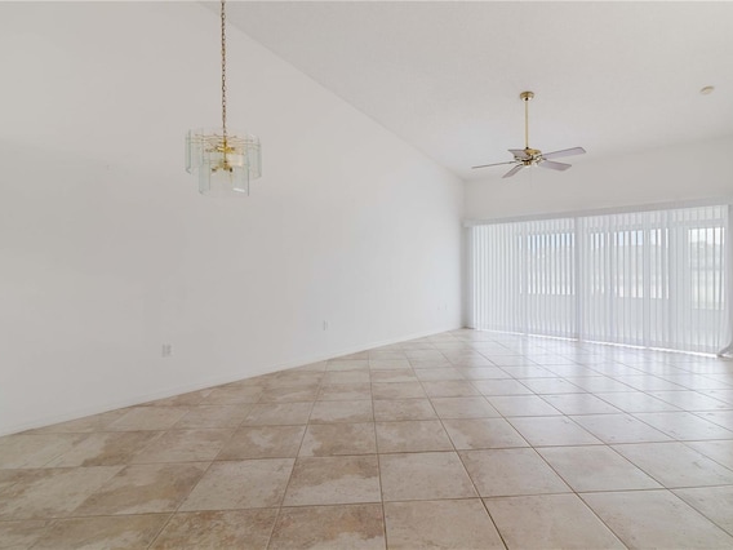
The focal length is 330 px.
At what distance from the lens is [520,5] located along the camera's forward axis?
3.06 m

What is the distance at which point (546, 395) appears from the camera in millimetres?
3442

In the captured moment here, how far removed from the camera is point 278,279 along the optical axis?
439 cm

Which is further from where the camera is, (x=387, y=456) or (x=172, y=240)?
(x=172, y=240)

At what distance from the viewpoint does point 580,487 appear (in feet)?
6.31

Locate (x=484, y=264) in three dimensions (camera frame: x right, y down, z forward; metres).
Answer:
(2.85, -0.26, 7.91)

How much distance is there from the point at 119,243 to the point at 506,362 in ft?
16.2

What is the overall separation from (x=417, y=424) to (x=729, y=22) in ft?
15.6

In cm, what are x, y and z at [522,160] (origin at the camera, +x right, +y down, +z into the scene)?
(201, -147, 422)

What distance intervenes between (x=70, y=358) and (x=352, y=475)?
104 inches

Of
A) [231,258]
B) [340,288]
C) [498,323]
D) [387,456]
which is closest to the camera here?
[387,456]

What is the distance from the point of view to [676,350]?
219 inches

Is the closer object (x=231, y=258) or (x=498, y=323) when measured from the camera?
(x=231, y=258)

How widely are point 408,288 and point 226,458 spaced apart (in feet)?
15.5

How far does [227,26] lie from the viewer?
3.87 m

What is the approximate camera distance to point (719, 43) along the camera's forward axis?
333 centimetres

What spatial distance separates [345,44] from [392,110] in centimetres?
159

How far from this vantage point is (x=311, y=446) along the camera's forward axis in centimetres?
248

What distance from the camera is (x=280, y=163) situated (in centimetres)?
442

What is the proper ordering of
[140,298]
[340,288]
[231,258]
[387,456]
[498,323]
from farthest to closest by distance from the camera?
1. [498,323]
2. [340,288]
3. [231,258]
4. [140,298]
5. [387,456]

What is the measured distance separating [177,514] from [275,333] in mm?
2650

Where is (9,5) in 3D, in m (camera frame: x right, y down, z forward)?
(-2.74, -2.07, 2.64)

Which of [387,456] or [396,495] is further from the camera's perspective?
[387,456]
